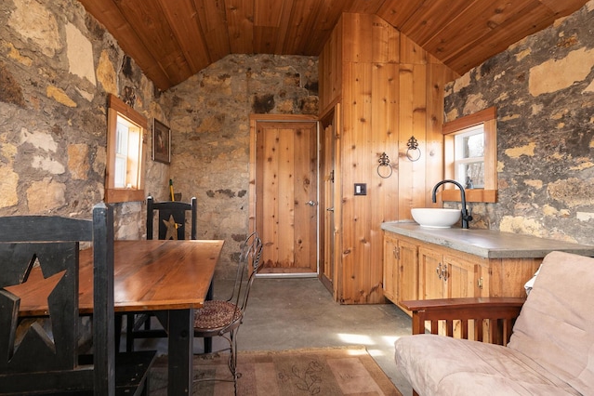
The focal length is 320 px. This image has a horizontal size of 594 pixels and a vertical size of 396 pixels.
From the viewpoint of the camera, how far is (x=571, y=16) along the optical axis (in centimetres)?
197

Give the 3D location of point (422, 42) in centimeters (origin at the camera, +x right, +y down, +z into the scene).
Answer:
(121, -150, 310)

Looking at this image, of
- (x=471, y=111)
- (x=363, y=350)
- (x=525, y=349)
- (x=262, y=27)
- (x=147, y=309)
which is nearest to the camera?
(x=147, y=309)

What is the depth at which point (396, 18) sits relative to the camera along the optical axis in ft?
9.91

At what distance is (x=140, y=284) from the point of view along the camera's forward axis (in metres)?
1.28

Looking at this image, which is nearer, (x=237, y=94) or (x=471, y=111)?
(x=471, y=111)

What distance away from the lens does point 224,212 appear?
13.4 ft

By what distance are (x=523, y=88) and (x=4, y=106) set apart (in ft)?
10.0

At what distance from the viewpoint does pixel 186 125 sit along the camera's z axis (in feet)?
13.2

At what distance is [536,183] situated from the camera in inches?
85.7

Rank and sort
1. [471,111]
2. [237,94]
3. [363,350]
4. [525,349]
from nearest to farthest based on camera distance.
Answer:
[525,349], [363,350], [471,111], [237,94]

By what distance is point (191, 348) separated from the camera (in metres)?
1.22

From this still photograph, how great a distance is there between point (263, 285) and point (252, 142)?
176 centimetres

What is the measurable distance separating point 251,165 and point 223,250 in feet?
3.69

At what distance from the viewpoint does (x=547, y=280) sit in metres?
1.44

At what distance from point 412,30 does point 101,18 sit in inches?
102

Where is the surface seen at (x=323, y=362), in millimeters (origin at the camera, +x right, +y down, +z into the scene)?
(165, 1042, 2047)

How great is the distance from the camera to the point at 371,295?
3139 mm

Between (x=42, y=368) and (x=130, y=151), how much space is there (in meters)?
2.57

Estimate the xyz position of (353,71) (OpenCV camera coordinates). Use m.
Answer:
(0.55, -1.23, 3.11)

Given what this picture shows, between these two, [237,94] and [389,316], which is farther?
[237,94]

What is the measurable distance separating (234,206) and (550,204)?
3149 mm

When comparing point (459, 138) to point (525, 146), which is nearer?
point (525, 146)
